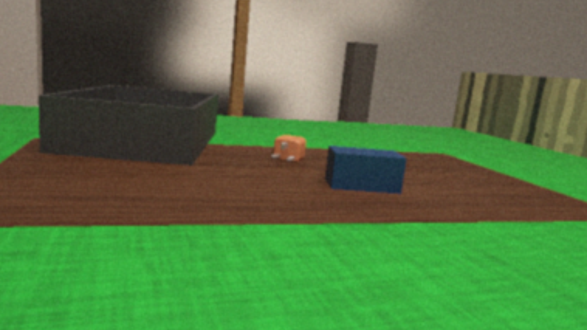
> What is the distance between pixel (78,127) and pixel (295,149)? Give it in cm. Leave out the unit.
28.0
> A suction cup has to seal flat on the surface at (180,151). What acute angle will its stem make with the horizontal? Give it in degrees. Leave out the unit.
0
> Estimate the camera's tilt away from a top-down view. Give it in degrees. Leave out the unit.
78
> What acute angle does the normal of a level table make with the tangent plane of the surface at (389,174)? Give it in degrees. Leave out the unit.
0
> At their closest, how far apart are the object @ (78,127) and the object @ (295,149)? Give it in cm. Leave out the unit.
10.0
